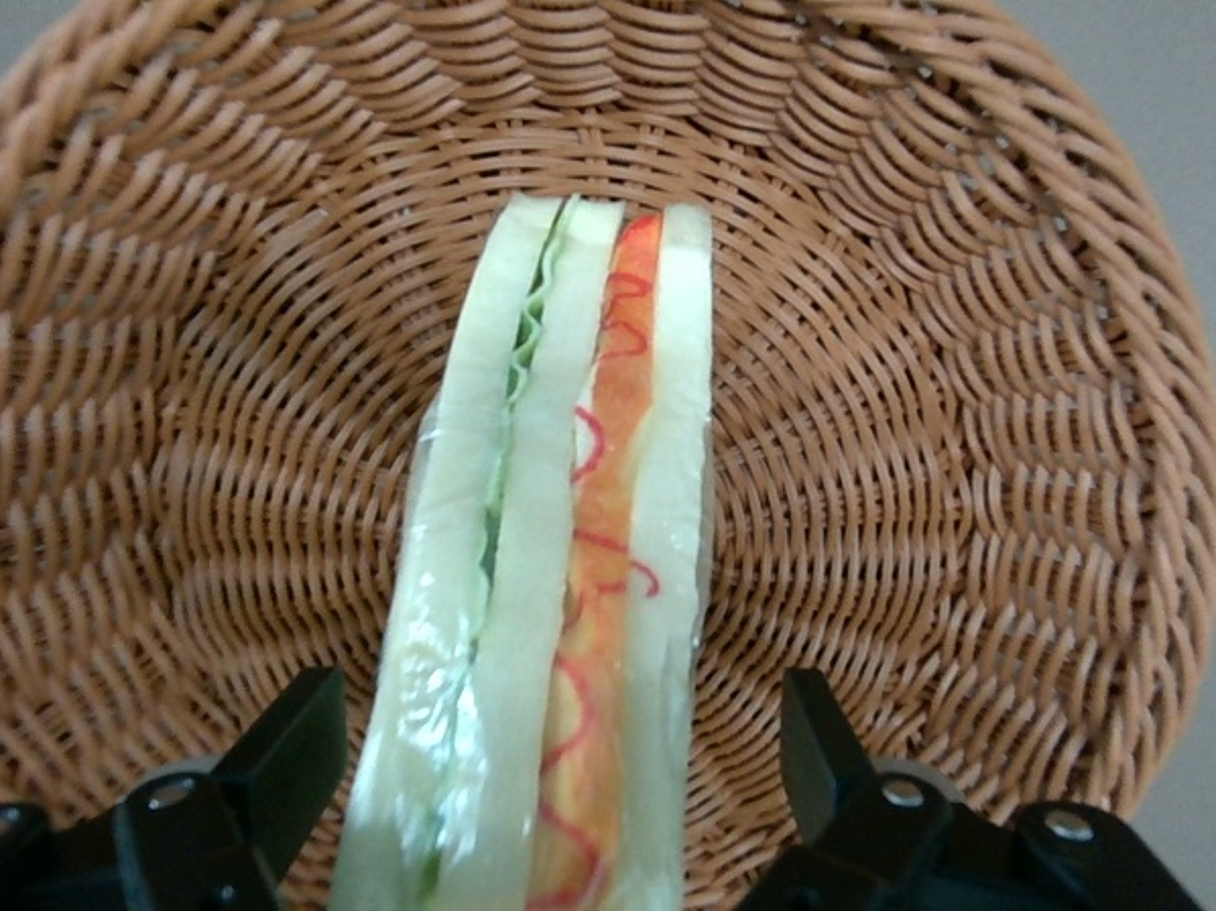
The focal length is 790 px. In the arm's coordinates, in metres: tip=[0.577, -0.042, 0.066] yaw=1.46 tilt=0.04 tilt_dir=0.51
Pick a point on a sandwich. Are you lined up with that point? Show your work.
Sandwich: pixel (562, 609)
Spot straight below the gripper: (569, 686)
Offset right in the image ≈ 0.001 m
Offset up in the image ≈ 0.031 m
Image right, in the arm's axes = (cos(yaw), sin(yaw)) = (cos(1.46), sin(1.46)) = (0.111, 0.994)
Image up, in the arm's axes = (-sin(yaw), cos(yaw)) = (-0.994, 0.111)
Move = offset right × image right + offset up × image up = 0.001 × (0.111, 0.994) + 0.031 × (-0.994, 0.111) = (-0.031, 0.004) m
Target = tip + move = (0.577, -0.042) + (-0.031, 0.004) = (0.546, -0.038) m
Length of the move = √((-0.031)² + 0.004²) = 0.031 m
Lined up (within 0.02 m)? 0.031 ≥ 0.02, so no
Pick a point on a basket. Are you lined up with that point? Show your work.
Basket: pixel (950, 381)
Spot straight below the gripper: (569, 686)
Offset right in the image ≈ 0.098 m
Offset up in the image ≈ 0.055 m
Image right, in the arm's axes = (cos(yaw), sin(yaw)) = (cos(1.46), sin(1.46)) = (0.111, 0.994)
Image up, in the arm's axes = (-sin(yaw), cos(yaw)) = (-0.994, 0.111)
Move = offset right × image right + offset up × image up = 0.098 × (0.111, 0.994) + 0.055 × (-0.994, 0.111) = (-0.044, 0.104) m
Target = tip + move = (0.577, -0.042) + (-0.044, 0.104) = (0.533, 0.062) m
Length of the move = √((-0.044)² + 0.104²) = 0.113 m
Lined up (within 0.02 m)? 0.113 ≥ 0.02, so no
